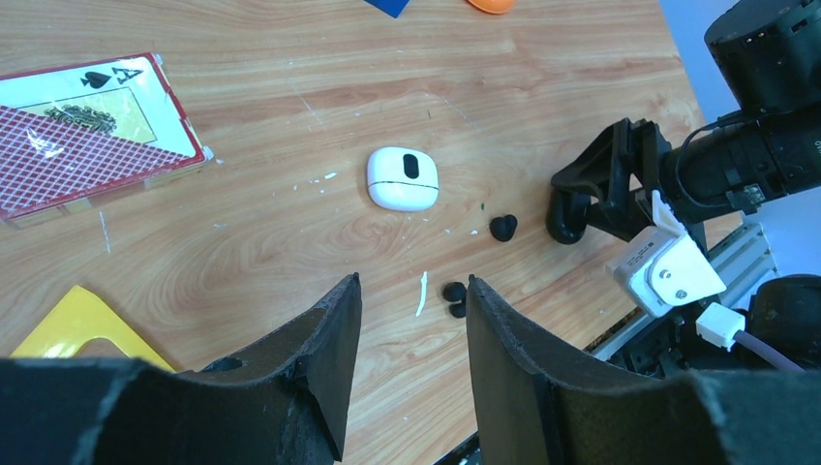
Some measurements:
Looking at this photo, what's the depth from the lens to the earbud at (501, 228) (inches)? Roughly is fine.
The depth is 14 in.
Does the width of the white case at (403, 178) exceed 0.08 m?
no
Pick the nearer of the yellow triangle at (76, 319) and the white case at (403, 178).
The yellow triangle sits closer.
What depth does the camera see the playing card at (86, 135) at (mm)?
The playing card at (86, 135) sits about 204 mm away.
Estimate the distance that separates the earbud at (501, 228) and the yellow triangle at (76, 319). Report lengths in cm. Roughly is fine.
Roughly 28 cm.
